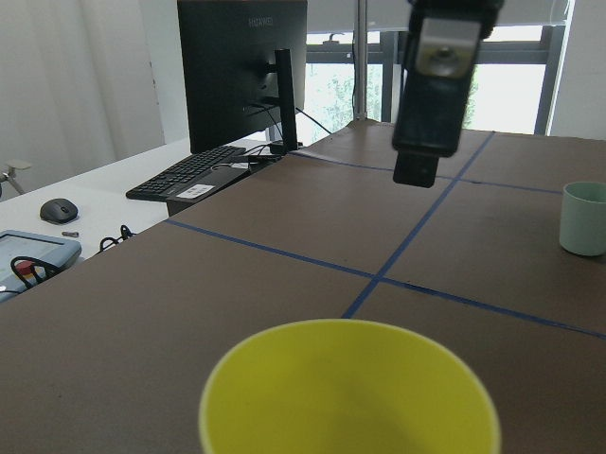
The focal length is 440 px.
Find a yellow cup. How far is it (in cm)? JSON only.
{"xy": [289, 373], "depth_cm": 16.1}
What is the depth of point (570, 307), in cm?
49.9
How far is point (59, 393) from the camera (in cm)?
42.1
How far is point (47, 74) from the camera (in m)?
2.28
